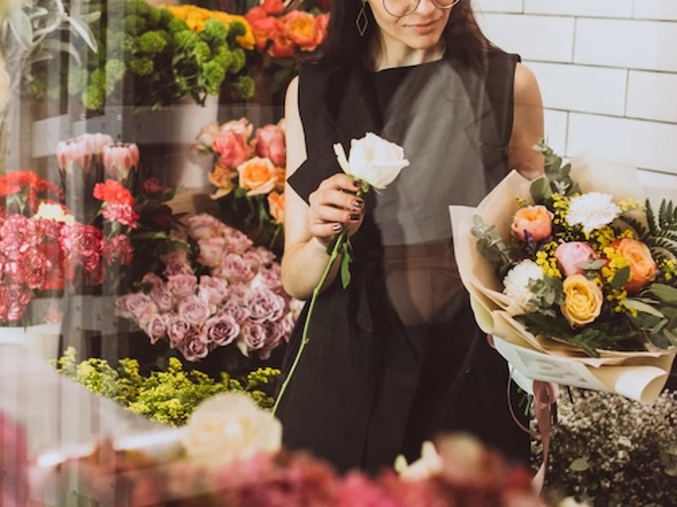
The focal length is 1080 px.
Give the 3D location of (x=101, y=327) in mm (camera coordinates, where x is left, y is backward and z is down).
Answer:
(224, -1021, 70)

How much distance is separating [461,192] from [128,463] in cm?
40

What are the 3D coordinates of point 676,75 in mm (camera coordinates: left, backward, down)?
(-342, -1100, -181)

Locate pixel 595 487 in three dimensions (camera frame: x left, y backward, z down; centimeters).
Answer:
(-25, -107, 23)

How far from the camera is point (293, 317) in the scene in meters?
1.09

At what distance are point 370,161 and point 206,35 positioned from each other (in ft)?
0.67

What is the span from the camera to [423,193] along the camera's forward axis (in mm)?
1035

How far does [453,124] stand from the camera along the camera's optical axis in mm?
1043

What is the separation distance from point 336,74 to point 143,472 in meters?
0.42

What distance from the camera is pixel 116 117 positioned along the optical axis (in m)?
1.02

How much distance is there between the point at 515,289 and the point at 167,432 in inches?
14.0

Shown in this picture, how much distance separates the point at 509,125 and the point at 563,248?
132mm

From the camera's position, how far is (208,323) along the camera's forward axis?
3.54ft

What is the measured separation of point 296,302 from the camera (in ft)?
3.56

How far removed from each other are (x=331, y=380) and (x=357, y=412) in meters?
0.04

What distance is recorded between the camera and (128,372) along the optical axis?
3.38ft

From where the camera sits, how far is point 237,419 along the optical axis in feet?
3.39

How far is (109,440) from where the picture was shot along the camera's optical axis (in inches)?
39.6
